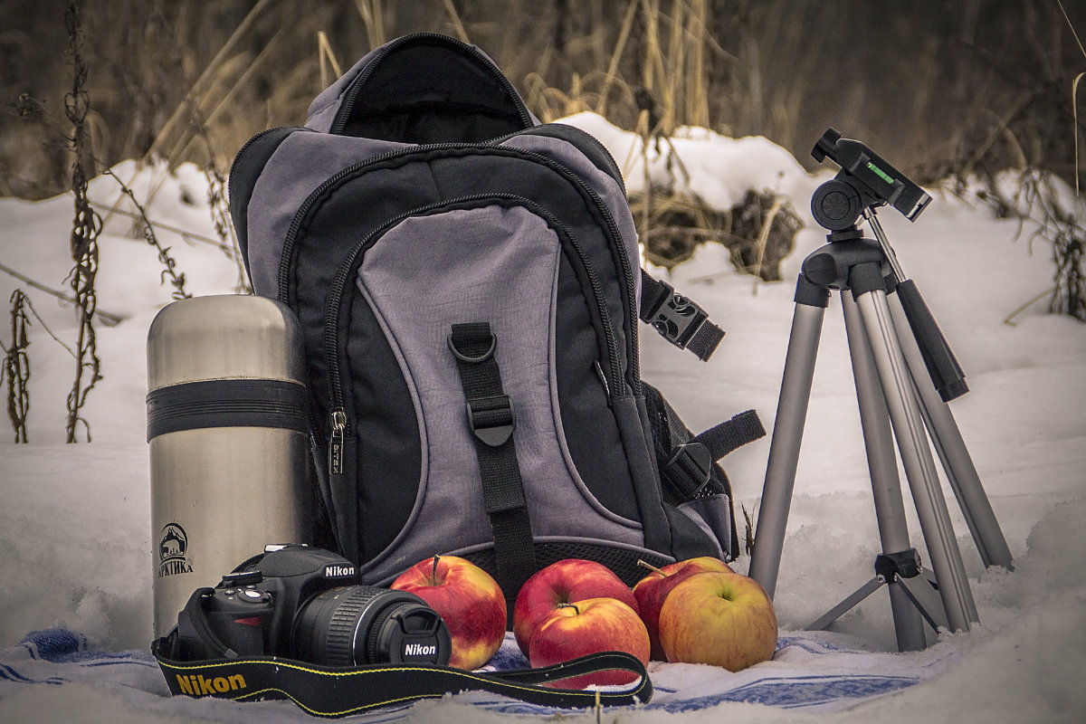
[INFO] bigger one among the nikon dslr camera seen at (308, 614) and the gray and black backpack seen at (473, 329): the gray and black backpack
[INFO] est. length of the camera lens seen at (369, 629): 3.9 inches
[INFO] the tripod seen at (884, 407) estimated length: 16.1 inches
[INFO] length (the thermos cup lid seen at (223, 341)): 4.6 inches
[INFO] the thermos seen at (222, 439) longest dimension: 10.3 inches
[INFO] depth of the gray and black backpack seen at (473, 329): 44.3 inches
[INFO] the thermos seen at (222, 439) measured width: 4.8 inches
[INFO] the nikon dslr camera seen at (308, 614)–the camera lens seen at (369, 629) distance: 2.1 inches
